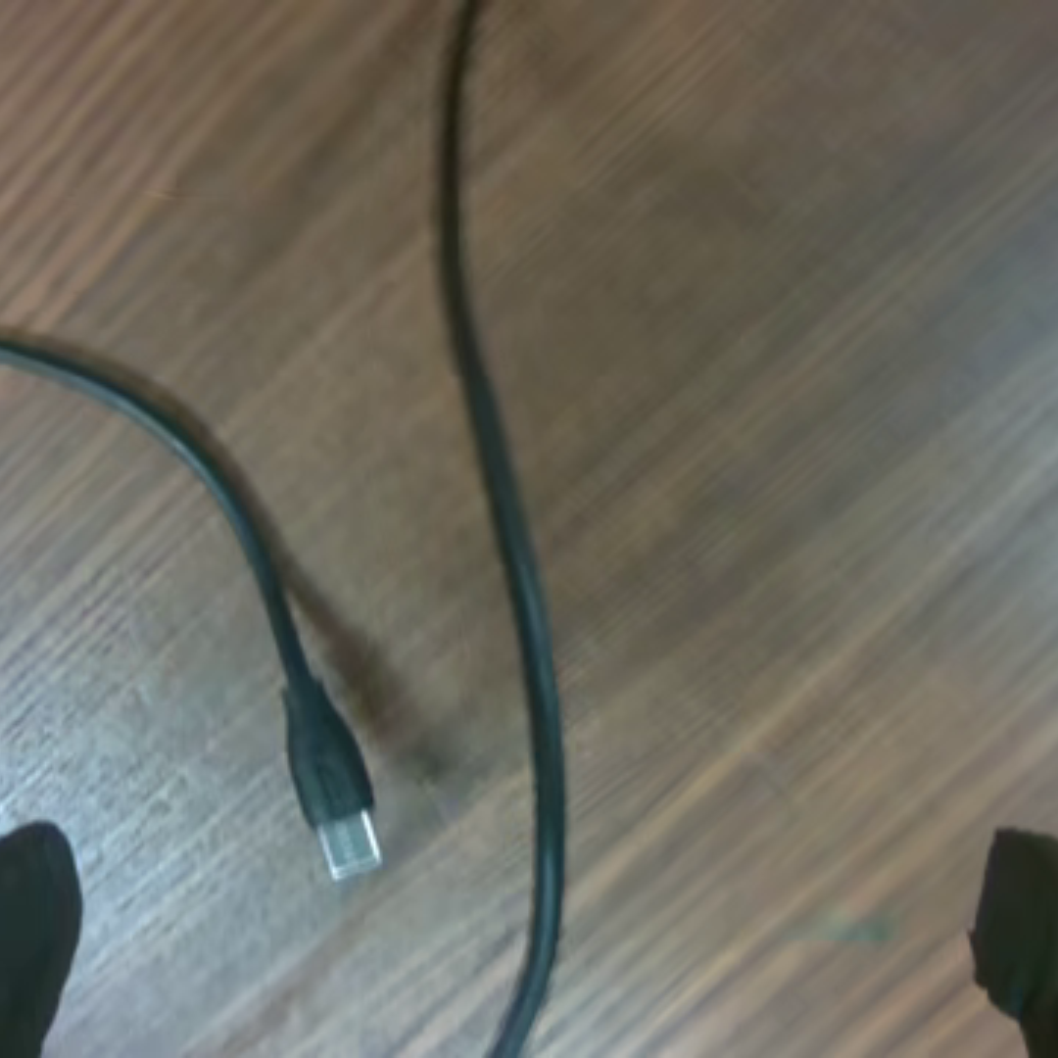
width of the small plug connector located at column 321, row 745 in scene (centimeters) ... 1
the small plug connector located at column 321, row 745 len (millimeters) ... 31
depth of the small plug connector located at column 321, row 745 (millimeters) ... 145
